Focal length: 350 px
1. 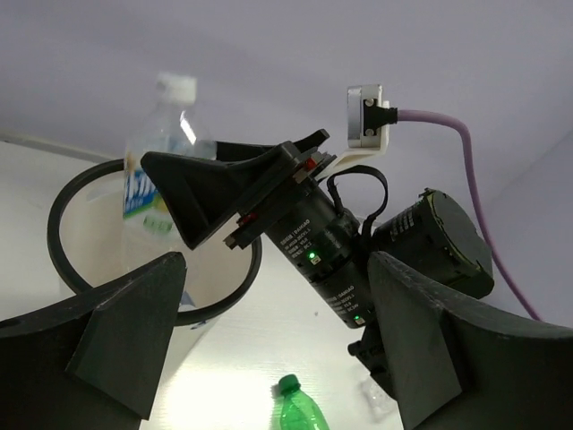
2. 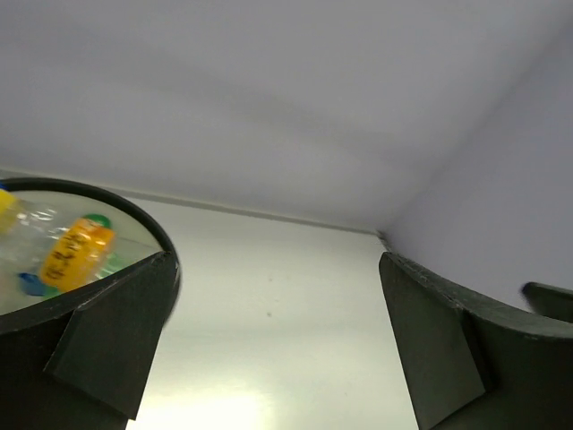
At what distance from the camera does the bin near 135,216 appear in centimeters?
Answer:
Approximately 35.8 centimeters
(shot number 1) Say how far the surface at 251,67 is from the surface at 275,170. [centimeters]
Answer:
Approximately 47.8 centimeters
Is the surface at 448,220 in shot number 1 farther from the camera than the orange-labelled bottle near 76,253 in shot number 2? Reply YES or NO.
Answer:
NO
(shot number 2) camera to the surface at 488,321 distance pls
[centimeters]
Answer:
Approximately 7.4 centimeters
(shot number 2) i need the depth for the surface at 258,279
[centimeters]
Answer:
Approximately 70.9 centimeters
